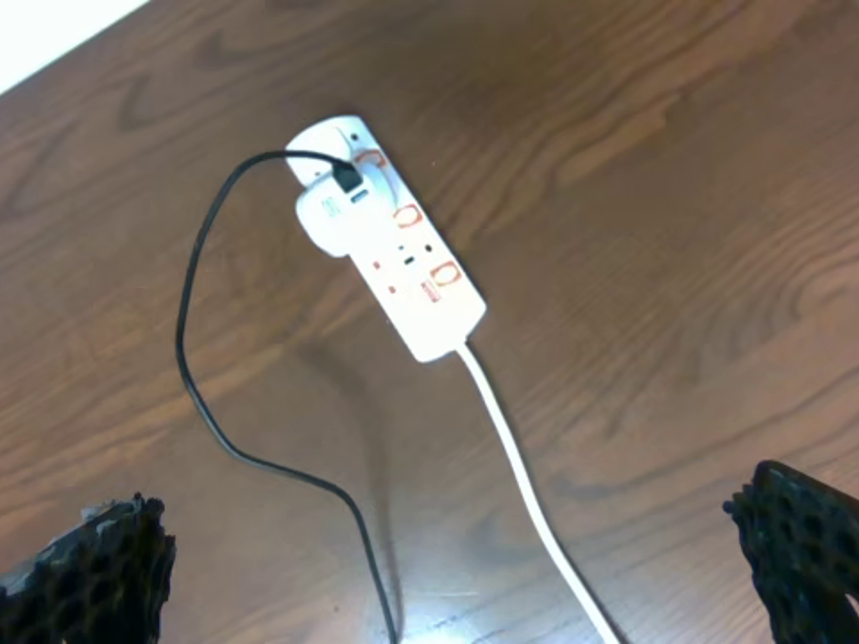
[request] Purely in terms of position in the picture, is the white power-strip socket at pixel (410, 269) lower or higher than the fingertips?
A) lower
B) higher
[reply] B
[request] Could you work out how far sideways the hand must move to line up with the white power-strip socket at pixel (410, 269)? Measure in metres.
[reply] 0.018 metres to the left
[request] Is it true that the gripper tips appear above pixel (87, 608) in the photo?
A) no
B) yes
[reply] B
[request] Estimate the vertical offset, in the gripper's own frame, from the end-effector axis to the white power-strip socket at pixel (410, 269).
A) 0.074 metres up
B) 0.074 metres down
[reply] B
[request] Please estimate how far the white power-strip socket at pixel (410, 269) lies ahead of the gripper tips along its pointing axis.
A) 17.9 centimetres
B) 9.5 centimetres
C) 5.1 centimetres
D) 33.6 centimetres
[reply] D
